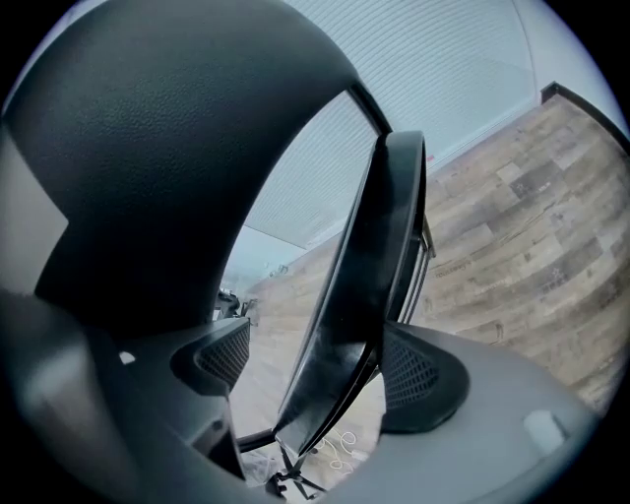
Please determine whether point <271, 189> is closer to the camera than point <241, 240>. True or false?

true

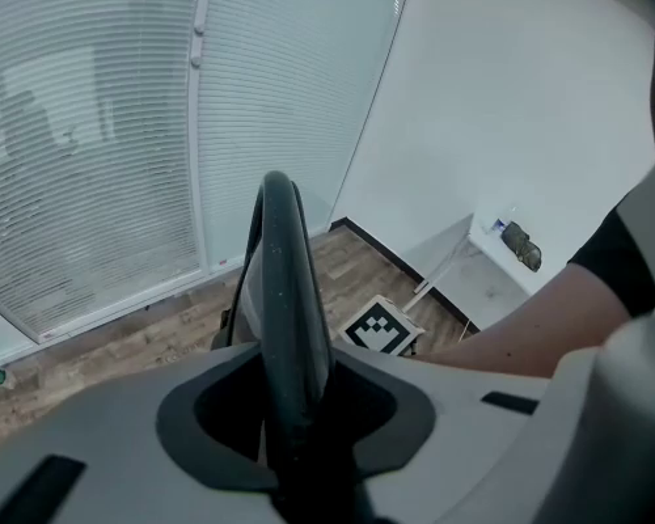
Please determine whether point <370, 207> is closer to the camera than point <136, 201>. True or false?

false

